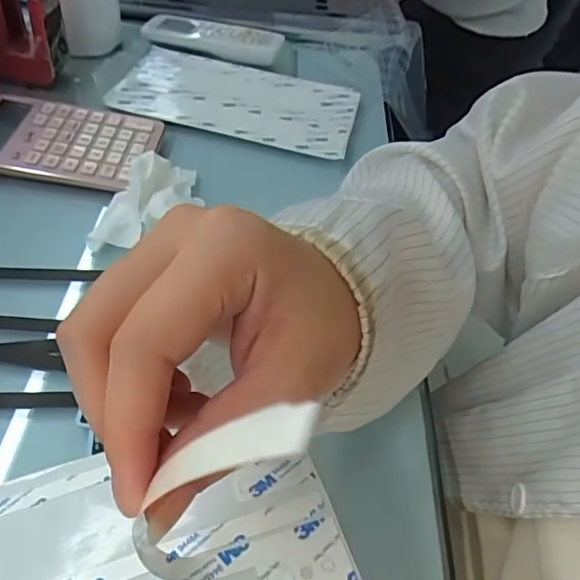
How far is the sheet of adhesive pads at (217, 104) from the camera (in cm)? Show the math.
Edges: (119, 80), (352, 130)
Real size ≈ 24.6 cm
Size in pixels = sqrt((352 - 119)^2 + (130 - 80)^2) = 238 px
Focal length ≈ 530 px
Distance = focal length * real size / size in pixels = 530 * 24.6 / 238 = 54.8 cm
